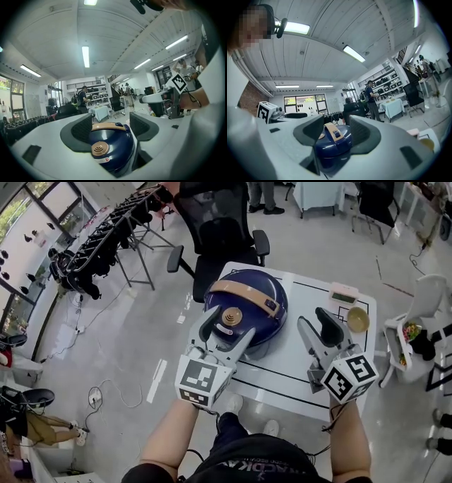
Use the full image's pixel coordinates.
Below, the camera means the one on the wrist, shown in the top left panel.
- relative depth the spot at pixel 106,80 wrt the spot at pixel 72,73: 1.11m
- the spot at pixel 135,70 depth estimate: 4.68m
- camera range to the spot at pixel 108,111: 2.34m
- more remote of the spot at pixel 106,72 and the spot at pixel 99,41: the spot at pixel 106,72
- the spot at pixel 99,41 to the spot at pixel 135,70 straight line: 4.26m
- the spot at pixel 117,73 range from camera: 4.27m
